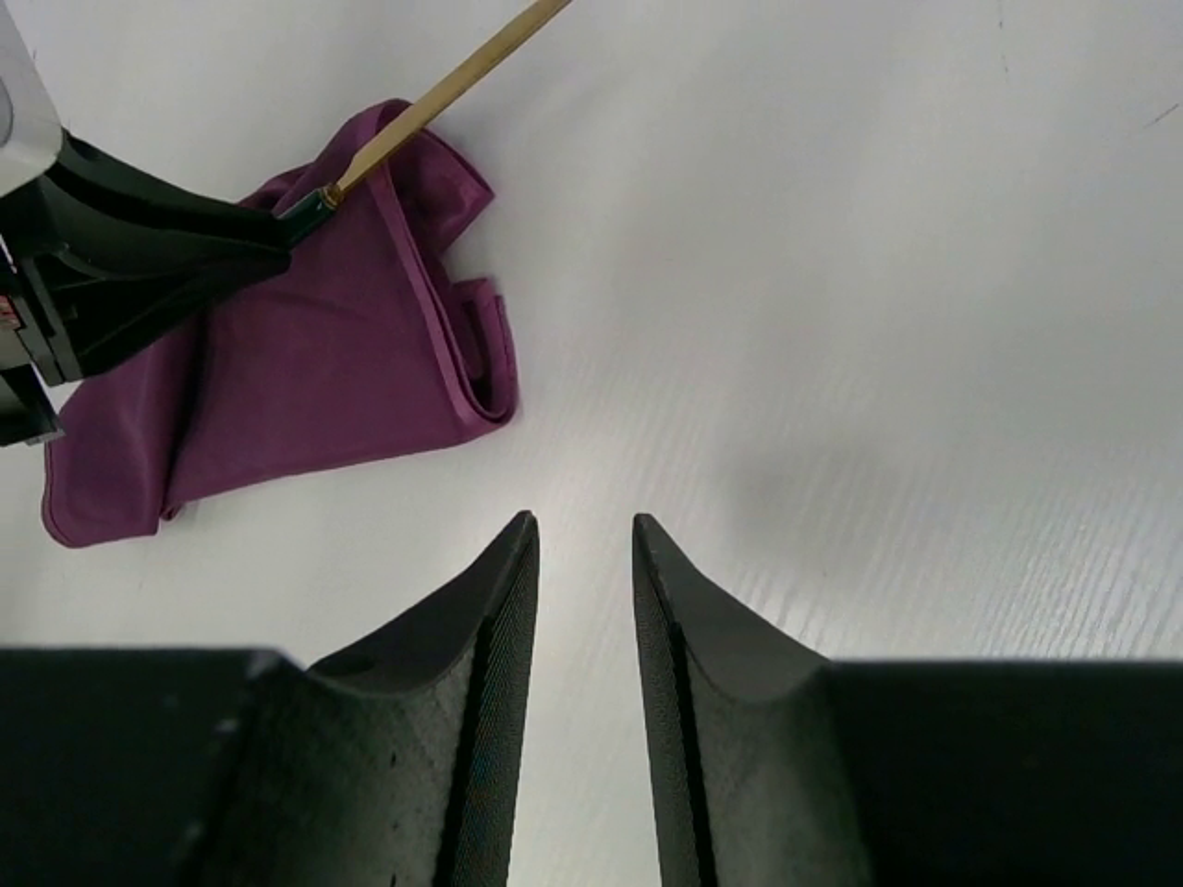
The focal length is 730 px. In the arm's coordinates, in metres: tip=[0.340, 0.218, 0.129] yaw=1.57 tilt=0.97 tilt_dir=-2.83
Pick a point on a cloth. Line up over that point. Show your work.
Cloth: pixel (355, 359)
Spot straight below the gripper: (720, 502)
Offset right in the image: about -0.147 m
Offset up in the image: about 0.055 m
Image right, in the arm's axes = (cos(yaw), sin(yaw)) = (cos(1.57), sin(1.57)) = (0.001, 1.000)
Image up, in the arm's axes = (-sin(yaw), cos(yaw)) = (-1.000, 0.001)
Move = offset right * image right + offset up * image up = -0.147 * (0.001, 1.000) + 0.055 * (-1.000, 0.001) = (-0.055, -0.147) m
New position = tip + move = (0.340, 0.218) + (-0.055, -0.147) = (0.285, 0.071) m
Distance to move = sqrt((-0.055)^2 + (-0.147)^2) = 0.157 m
Lined up already (within 0.02 m)? 0.157 >= 0.02, so no
